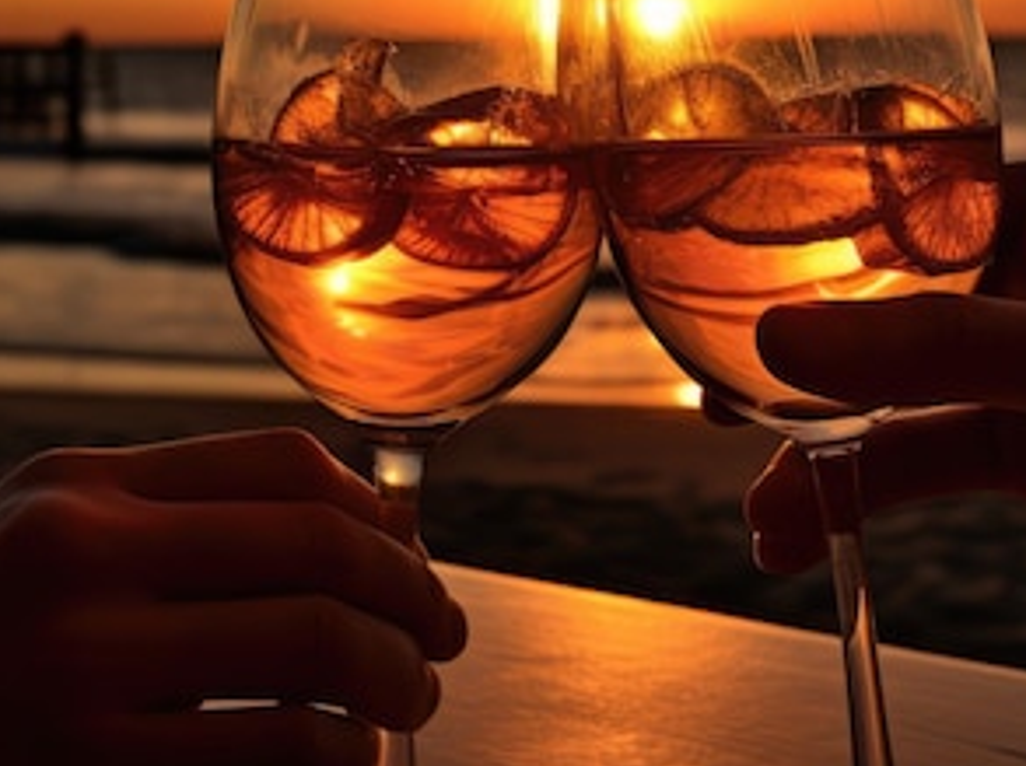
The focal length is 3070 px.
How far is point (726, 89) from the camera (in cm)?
62.8
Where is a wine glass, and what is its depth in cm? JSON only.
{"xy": [404, 236], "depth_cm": 63.6}
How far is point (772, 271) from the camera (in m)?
0.62
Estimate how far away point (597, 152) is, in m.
0.65
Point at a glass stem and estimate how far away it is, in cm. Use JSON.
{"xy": [856, 627], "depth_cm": 60.7}
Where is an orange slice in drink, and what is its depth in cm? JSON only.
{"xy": [320, 166], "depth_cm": 64.1}
